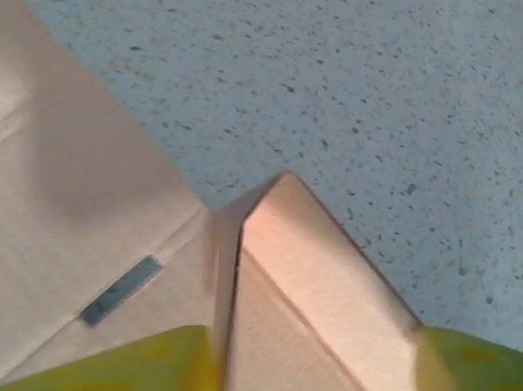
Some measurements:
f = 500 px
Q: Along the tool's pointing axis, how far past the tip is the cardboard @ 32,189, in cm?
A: 4.5 cm
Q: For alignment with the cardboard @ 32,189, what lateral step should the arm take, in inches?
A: Left by 2.9 in
